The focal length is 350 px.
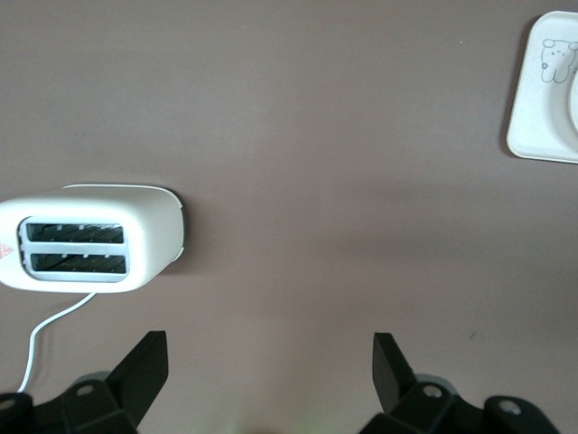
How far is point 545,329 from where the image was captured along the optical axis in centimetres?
64.8

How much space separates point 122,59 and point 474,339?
789mm

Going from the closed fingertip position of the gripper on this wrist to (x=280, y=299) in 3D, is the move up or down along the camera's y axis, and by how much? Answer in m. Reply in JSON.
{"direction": "down", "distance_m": 0.082}

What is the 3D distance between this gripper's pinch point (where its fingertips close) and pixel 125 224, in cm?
35.9

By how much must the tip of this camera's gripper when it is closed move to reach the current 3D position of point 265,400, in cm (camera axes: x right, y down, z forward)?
(-4.2, 29.0, 52.0)

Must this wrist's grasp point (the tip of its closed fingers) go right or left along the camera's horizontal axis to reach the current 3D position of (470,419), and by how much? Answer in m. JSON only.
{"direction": "right", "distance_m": 0.062}

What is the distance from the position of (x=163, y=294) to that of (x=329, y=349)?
1.066 ft

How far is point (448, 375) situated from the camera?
670 mm

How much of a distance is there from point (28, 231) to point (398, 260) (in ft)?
1.86

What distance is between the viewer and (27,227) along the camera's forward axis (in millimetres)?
461

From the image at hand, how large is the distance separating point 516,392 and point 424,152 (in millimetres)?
506

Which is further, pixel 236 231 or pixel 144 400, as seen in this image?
pixel 236 231

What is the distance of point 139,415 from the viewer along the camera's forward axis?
0.405ft

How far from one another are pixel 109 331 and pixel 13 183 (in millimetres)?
311

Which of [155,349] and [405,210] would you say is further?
[405,210]

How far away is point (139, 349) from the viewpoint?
0.13 meters

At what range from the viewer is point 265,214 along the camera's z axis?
609 mm

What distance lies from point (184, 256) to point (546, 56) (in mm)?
681

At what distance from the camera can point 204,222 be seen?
0.61m

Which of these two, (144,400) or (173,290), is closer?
(144,400)

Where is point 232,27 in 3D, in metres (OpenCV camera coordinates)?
(-0.094, -0.305, 0.548)

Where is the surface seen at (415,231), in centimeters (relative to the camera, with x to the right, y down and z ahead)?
(21.7, 1.9, 61.3)

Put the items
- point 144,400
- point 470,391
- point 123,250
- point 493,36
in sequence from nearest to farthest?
point 144,400 → point 123,250 → point 493,36 → point 470,391

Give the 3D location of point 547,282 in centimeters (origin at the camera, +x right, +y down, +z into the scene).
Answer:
(46.5, 11.2, 63.0)

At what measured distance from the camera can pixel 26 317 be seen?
0.65m

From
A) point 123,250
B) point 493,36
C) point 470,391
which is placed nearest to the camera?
point 123,250

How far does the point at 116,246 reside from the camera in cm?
46.6
